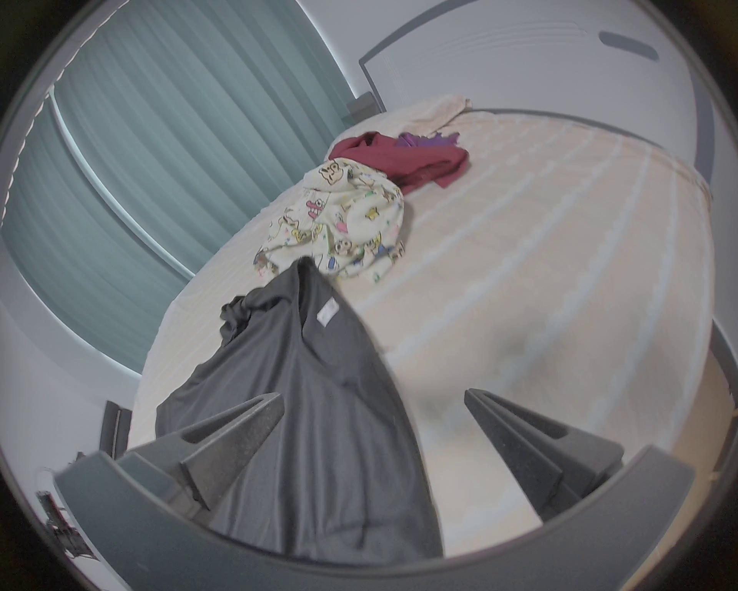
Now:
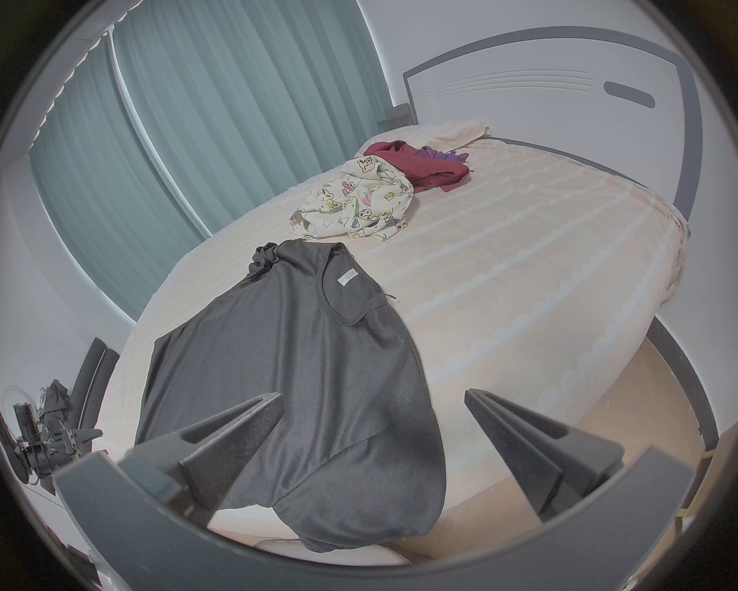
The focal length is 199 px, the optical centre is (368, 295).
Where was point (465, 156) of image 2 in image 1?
[455, 136]
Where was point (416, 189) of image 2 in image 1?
[405, 191]
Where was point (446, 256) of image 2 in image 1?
[477, 305]
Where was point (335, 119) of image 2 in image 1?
[296, 125]
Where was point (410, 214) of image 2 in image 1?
[406, 232]
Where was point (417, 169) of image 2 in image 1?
[400, 165]
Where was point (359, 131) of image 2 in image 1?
[324, 132]
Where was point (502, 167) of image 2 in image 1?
[503, 143]
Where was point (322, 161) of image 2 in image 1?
[291, 172]
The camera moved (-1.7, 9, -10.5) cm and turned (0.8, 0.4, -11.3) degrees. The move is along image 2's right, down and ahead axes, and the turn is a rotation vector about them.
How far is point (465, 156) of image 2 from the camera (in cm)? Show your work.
Match in image 1: (455, 136)
Lens distortion: too large to triangulate
Depth by eye ~ 47.6 cm
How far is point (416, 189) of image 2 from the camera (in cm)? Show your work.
Match in image 1: (405, 191)
Lens distortion: too large to triangulate
Depth by eye ~ 47.0 cm
